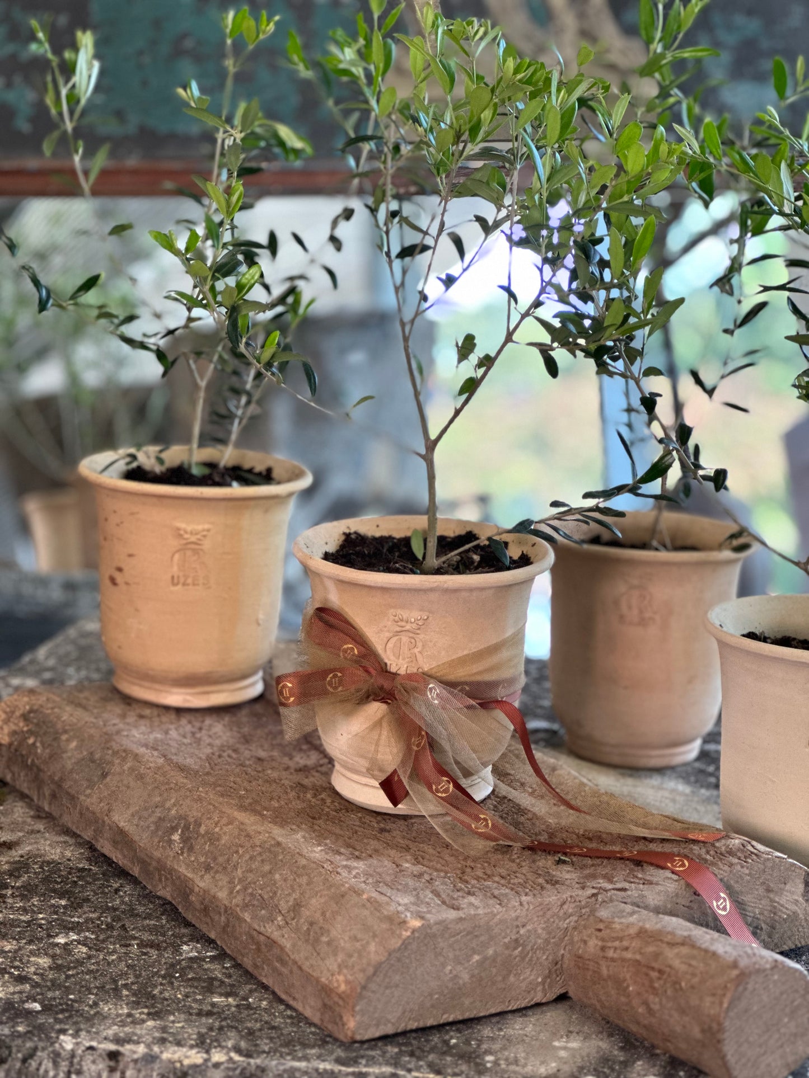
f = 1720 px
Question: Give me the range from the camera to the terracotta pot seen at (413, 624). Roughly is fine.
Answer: around 99 cm

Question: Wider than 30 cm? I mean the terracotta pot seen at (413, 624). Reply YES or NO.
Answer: NO

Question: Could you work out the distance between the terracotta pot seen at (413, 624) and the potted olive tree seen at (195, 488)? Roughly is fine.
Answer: around 22 cm

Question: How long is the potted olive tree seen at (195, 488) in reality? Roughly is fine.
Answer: around 47 cm

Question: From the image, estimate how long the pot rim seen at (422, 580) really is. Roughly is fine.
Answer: around 15 cm

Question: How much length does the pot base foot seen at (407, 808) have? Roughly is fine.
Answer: around 9 cm

